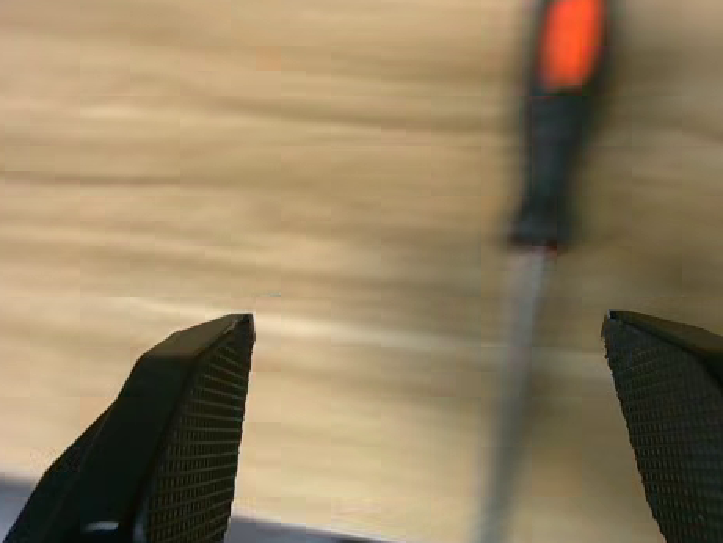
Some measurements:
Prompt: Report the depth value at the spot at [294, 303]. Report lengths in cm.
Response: 17.9 cm

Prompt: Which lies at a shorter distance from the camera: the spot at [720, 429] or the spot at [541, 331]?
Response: the spot at [720, 429]

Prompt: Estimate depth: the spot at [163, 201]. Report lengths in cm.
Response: 19.5 cm

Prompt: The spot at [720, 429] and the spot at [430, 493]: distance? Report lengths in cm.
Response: 9.9 cm

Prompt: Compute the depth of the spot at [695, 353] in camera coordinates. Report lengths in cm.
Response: 7.7 cm

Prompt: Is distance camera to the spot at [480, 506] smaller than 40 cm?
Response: yep

